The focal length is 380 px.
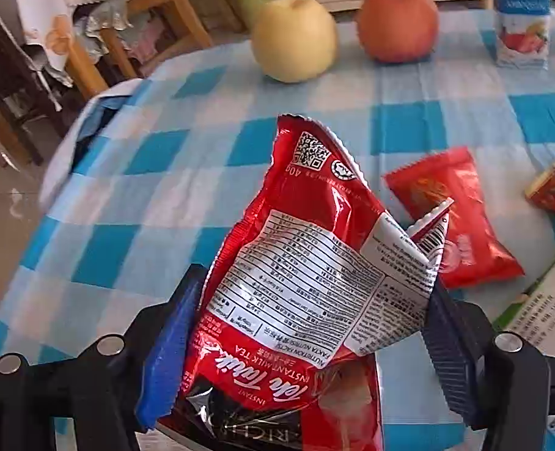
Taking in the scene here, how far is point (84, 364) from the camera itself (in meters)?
0.07

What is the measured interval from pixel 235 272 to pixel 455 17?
0.38 metres

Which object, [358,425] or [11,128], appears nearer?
[358,425]

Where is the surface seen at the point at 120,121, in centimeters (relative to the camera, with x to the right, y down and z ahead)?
(-18.4, -11.3, 39.6)

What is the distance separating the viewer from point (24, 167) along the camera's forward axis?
63.29 inches

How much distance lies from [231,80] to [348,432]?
0.36 meters

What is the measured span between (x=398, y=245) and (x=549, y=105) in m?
0.23

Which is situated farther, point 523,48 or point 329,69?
point 329,69

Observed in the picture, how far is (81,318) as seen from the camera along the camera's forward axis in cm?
24.2

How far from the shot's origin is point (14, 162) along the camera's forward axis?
65.73 inches

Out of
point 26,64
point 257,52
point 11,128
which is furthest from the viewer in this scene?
point 11,128

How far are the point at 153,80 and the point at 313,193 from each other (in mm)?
417

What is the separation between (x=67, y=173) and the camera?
1.249ft

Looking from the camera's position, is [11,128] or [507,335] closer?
[507,335]

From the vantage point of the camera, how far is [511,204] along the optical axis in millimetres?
188

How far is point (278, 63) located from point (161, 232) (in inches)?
6.80

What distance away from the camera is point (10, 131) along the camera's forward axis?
137.0 cm

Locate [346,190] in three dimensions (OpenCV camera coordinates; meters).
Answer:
(0.019, -0.010, 0.104)

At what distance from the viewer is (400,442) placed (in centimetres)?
14.1

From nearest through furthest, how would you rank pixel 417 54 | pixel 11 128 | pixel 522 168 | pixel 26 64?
pixel 522 168 → pixel 417 54 → pixel 26 64 → pixel 11 128

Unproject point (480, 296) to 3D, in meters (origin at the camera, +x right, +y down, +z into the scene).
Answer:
(0.099, 0.038, 0.166)

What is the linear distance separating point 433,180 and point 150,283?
0.617ft

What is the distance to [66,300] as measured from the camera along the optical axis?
25.8cm
